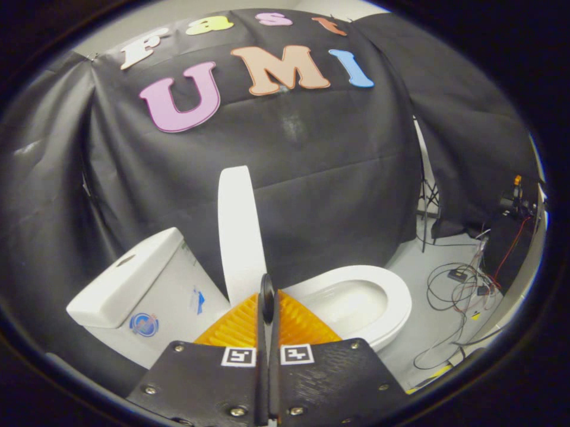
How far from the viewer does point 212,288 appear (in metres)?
0.453

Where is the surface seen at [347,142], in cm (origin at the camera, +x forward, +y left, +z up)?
(73.1, -26.1, 33.6)

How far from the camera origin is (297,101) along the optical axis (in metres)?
0.645

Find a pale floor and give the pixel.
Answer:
(432, 332)

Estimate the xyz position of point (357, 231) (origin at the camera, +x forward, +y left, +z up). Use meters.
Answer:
(0.832, -0.329, -0.090)

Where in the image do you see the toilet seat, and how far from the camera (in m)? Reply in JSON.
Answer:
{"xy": [393, 296], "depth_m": 0.373}

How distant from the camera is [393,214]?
869 millimetres

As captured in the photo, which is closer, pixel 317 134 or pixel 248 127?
pixel 248 127

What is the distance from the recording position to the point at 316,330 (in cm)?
8.4

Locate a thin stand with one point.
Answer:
[427, 204]

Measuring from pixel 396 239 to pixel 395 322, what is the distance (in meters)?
0.749

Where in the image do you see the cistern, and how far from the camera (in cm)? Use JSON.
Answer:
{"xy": [145, 290], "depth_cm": 19.3}

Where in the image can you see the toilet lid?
[239,231]

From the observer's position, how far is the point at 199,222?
671 millimetres

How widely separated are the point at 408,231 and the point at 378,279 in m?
0.758

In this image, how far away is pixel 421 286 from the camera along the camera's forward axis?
742 mm

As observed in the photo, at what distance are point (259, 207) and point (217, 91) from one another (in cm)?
54.7

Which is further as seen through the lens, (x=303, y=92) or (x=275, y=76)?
(x=303, y=92)

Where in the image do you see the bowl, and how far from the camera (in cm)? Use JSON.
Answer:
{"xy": [352, 302], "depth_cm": 48.2}

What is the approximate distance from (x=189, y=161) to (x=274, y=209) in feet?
1.230

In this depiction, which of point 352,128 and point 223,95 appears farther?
point 352,128

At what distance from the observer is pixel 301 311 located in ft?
0.346

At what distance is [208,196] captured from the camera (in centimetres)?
65.8
